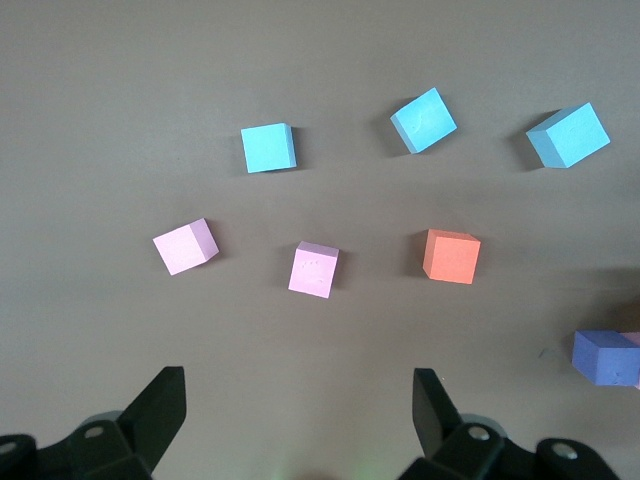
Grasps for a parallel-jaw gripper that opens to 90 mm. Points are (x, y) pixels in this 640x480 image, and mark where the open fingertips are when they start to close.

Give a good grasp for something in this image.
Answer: [[546, 112], [582, 161]]

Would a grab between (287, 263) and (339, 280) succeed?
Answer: Yes

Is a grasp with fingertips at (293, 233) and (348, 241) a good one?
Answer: No

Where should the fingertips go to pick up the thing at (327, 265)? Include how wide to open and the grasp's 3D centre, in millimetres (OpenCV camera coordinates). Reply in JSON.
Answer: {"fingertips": [[288, 261], [340, 273]], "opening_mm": 80, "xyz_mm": [-13, 35, 587]}

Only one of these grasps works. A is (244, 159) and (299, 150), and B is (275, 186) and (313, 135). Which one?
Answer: A

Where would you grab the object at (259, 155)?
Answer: [[243, 153], [298, 144]]

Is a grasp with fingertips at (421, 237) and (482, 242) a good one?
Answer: Yes

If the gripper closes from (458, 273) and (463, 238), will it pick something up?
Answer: No

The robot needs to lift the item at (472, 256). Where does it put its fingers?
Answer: [[418, 251], [478, 261]]

